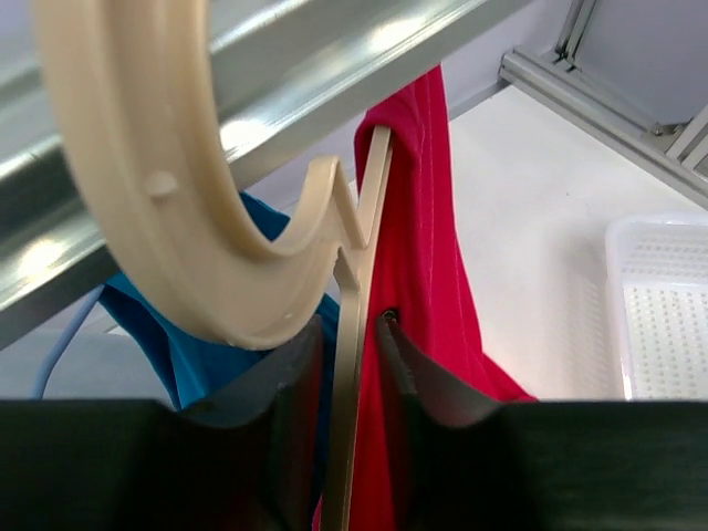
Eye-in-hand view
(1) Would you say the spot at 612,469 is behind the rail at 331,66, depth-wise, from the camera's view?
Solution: no
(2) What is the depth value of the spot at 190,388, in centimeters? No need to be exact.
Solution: About 20 centimeters.
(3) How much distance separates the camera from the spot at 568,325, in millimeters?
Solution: It's 544 millimeters away.
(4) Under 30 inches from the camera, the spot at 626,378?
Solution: yes
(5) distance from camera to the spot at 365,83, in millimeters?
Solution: Roughly 86 millimeters.
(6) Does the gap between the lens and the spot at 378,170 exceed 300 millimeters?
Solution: no
